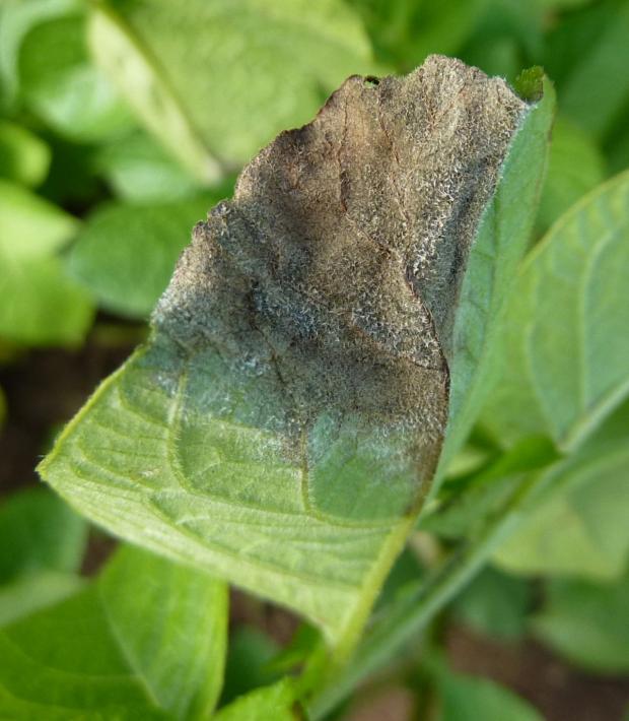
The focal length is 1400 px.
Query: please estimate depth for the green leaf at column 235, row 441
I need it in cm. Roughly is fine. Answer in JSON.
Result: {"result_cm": 13}
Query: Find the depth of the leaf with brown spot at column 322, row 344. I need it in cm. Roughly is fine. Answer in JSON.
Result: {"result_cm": 13}
